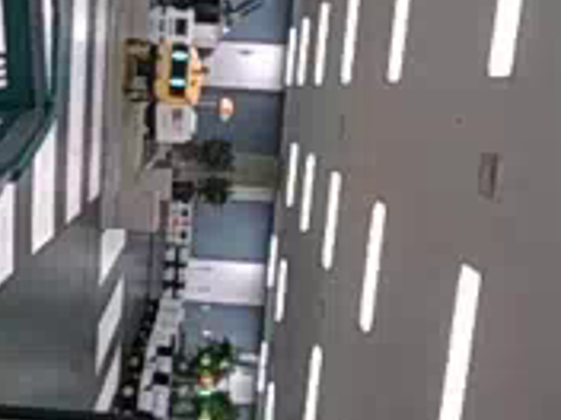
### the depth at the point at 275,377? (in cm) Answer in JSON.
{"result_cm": 1000.5}

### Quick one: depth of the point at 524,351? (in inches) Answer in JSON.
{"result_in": 144.5}

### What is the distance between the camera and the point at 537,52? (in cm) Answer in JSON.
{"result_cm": 380.9}

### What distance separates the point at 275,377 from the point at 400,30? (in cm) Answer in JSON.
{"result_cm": 550.6}

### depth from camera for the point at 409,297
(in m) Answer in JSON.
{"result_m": 5.616}

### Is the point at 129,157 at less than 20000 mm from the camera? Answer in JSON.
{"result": true}

